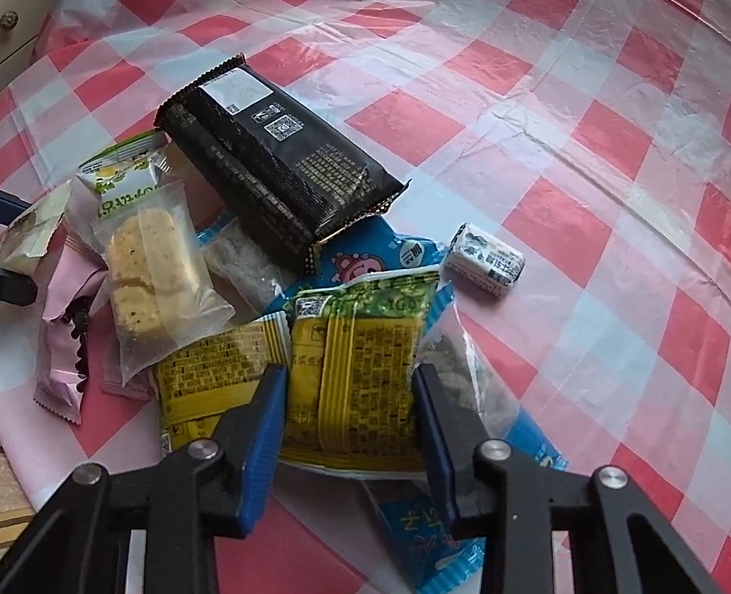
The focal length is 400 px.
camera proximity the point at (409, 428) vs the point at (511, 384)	point at (409, 428)
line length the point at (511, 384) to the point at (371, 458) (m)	0.08
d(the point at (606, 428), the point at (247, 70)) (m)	0.25
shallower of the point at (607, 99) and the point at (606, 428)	point at (606, 428)
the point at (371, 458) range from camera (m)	0.11
